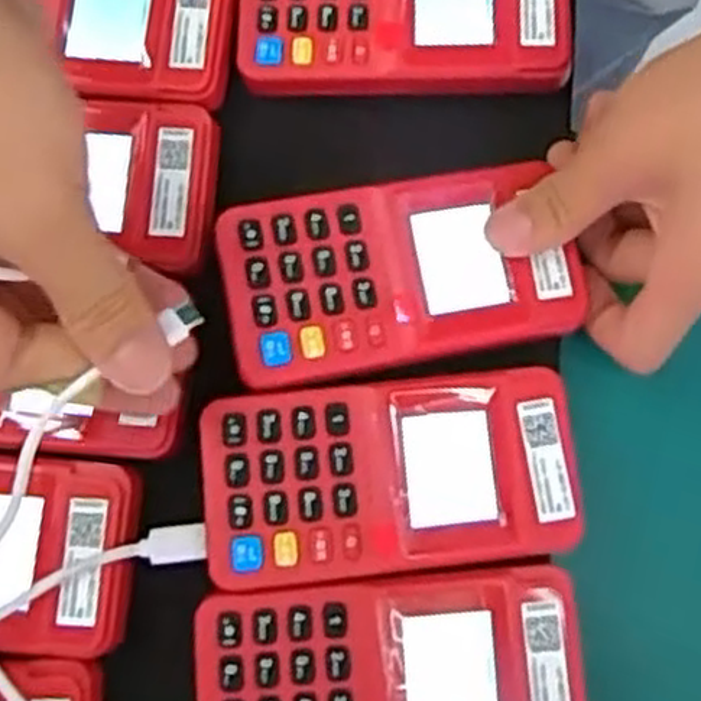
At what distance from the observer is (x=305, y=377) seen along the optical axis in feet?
1.075

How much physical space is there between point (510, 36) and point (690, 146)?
8.9 centimetres

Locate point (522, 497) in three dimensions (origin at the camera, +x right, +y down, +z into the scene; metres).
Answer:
(0.056, 0.048, 0.327)

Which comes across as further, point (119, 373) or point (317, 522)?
point (317, 522)

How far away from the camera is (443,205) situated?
1.115 feet

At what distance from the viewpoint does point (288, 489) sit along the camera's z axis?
0.325m

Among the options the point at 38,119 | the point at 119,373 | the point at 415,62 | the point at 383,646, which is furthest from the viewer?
the point at 415,62

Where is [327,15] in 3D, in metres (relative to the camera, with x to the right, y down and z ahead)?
(-0.009, -0.123, 0.359)

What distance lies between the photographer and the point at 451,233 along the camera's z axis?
33.8 cm

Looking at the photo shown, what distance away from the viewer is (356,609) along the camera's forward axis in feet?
1.056

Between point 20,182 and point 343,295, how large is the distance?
114 mm

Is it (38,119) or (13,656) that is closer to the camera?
(38,119)

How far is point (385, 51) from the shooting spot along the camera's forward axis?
0.354m

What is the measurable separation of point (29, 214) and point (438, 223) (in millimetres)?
140

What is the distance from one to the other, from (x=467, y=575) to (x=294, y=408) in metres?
0.077

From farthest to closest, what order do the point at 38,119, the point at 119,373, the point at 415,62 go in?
the point at 415,62 > the point at 119,373 > the point at 38,119

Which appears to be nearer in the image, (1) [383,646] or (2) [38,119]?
(2) [38,119]

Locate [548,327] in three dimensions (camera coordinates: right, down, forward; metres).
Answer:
(0.068, -0.008, 0.340)

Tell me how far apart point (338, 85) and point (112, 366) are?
141 millimetres

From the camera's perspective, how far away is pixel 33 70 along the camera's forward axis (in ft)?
0.822

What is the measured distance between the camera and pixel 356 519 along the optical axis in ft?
1.061

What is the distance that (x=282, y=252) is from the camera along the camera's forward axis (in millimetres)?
330

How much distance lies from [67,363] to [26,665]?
102mm
